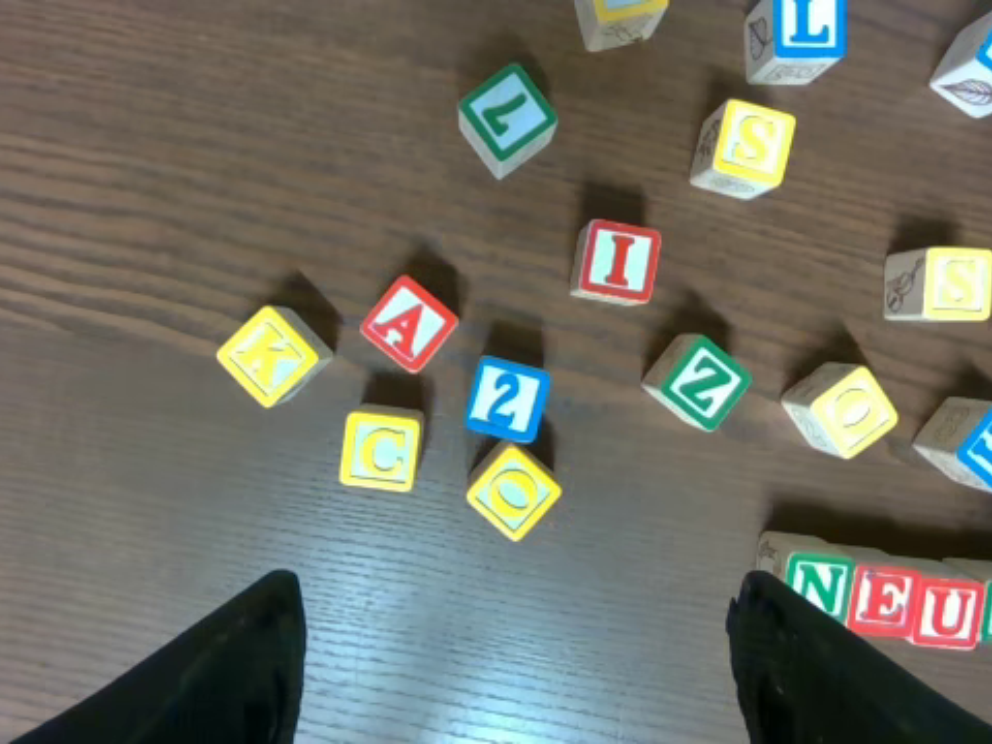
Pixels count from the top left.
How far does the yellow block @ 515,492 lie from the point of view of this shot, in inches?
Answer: 10.9 in.
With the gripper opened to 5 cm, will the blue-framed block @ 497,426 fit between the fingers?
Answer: Yes.
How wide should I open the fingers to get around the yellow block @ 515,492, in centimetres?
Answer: 3.2 cm.
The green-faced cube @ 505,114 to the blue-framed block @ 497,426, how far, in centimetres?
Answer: 12.5 cm.
